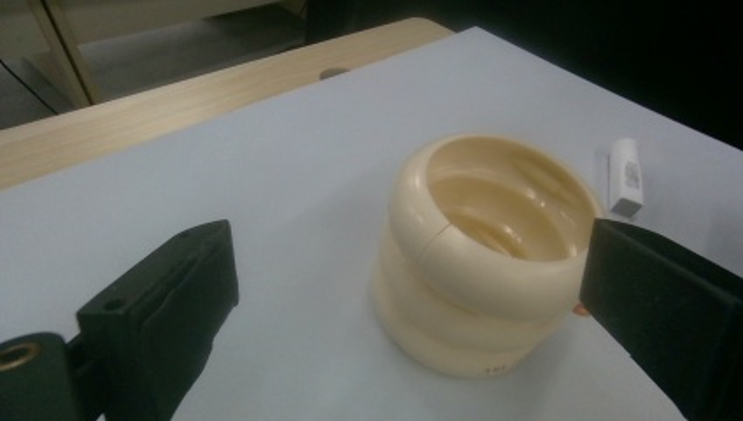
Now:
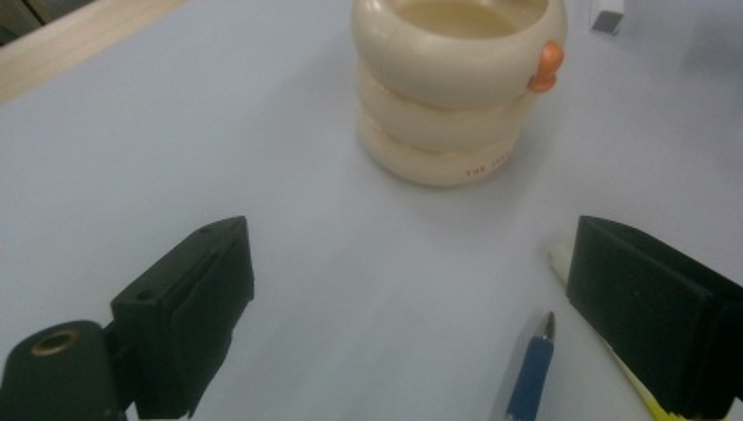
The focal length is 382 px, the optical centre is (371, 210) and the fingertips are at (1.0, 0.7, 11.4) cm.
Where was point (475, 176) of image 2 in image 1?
[493, 373]
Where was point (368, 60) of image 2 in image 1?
[403, 246]
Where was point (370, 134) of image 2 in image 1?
[386, 303]
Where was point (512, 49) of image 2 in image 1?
[555, 271]
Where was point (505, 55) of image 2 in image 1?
[547, 275]
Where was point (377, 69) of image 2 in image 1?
[411, 258]
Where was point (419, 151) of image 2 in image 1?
[436, 338]
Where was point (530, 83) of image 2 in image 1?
[576, 308]
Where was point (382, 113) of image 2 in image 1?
[405, 292]
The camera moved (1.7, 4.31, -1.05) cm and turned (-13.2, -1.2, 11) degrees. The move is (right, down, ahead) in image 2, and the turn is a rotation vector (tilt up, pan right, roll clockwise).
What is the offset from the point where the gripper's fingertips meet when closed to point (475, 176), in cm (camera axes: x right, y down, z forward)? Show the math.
In image 1: (493, 373)
Lens distortion: small
Without the rotation = (493, 373) rotated by (13.2, 1.2, -11) degrees = (513, 253)
Shift in y = 253 - 176 = 77 px
Pixels from centre = 253 - 210 = 43 px
Depth = (focal length · move down - pixels from centre · move ahead) / shift = (382 · 4.31 - 43 · (-1.05)) / 77 = (1646.42 - (-45.15)) / 77 = 1691.57 / 77 = 22.0 cm
Right of the camera = (x - centre x) · depth / focal length = (475 - 371) · 22.0 / 382 = 6.0 cm
Down from the camera = (y - centre y) · depth / focal length = (176 - 210) · 22.0 / 382 = -2.0 cm
From the fingertips = (right, down, depth) - fingertips = (6.0, -2.0, 22.0) - (1.0, 0.7, 11.4) = (5.0, -2.7, 10.6) cm
Between the fingers? no
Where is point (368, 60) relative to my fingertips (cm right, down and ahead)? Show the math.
In image 1: (403, 246)
Lens distortion: small
Without the rotation = (403, 246) rotated by (13.2, 1.2, -11) degrees = (409, 150)
Shift in y = 150 - 60 = 90 px
Pixels from centre = 150 - 210 = -60 px
Depth = (focal length · move down - pixels from centre · move ahead) / shift = (382 · 4.31 - (-60) · (-1.05)) / 90 = (1646.42 - 63) / 90 = 1583.42 / 90 = 17.6 cm
Right of the camera = (x - centre x) · depth / focal length = (368 - 371) · 17.6 / 382 = -0.1 cm
Down from the camera = (y - centre y) · depth / focal length = (60 - 210) · 17.6 / 382 = -6.9 cm
From the fingertips = (right, down, depth) - fingertips = (-0.1, -6.9, 17.6) - (1.0, 0.7, 11.4) = (-1.1, -7.6, 6.2) cm
Between the fingers? no
